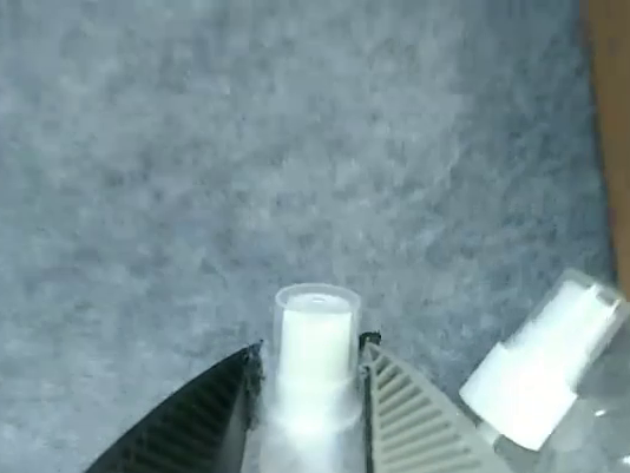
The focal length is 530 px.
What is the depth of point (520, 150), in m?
0.126
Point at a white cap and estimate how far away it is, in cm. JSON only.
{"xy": [520, 389], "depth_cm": 12.6}
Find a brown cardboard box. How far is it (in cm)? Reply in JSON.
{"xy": [625, 28], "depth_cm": 9.7}
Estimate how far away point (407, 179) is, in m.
0.131
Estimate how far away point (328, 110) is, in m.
0.127
